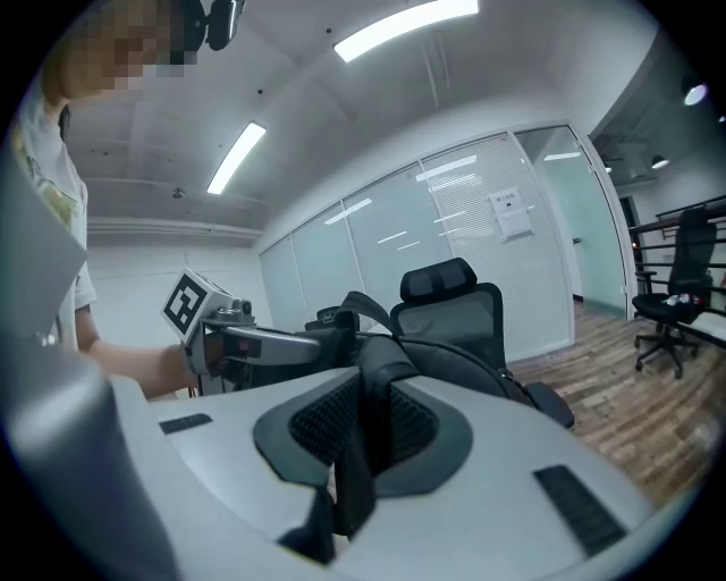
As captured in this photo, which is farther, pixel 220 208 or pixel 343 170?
pixel 220 208

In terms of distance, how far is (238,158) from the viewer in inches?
52.30

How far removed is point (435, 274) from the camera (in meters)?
0.794

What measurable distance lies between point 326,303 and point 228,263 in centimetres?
206.5

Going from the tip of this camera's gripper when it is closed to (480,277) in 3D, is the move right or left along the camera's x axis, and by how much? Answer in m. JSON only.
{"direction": "right", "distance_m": 1.107}

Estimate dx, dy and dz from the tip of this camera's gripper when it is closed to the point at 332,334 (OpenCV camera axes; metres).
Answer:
(-0.030, -0.002, 0.074)

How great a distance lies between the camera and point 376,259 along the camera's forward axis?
1962mm

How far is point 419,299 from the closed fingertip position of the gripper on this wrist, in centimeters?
74.0

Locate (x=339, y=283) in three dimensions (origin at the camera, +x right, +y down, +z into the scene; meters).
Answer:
(-0.357, -0.057, 2.211)

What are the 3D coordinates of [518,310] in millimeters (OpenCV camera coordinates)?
(1466, 221, 1328)

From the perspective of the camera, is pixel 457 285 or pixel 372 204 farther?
pixel 372 204

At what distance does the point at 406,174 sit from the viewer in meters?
1.698

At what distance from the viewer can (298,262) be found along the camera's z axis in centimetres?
253.0

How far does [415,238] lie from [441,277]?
1.087 metres

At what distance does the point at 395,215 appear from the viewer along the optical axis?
1812 mm

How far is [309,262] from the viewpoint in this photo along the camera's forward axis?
243.3 centimetres

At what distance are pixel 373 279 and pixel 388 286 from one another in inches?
7.74

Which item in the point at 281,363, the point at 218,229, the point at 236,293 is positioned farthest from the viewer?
the point at 236,293

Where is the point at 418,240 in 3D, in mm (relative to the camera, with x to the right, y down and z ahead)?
(537, -501, 1732)

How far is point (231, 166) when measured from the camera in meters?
1.377

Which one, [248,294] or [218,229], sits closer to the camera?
[218,229]

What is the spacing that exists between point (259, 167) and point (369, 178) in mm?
1770

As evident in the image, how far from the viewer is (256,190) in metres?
2.461

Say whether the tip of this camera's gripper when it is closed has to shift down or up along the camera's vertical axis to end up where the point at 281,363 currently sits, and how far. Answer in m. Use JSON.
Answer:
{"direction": "down", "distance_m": 0.023}

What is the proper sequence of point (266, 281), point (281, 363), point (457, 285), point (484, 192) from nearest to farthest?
point (281, 363), point (457, 285), point (484, 192), point (266, 281)

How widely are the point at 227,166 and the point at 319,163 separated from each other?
1.281 metres

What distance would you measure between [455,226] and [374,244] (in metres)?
0.896
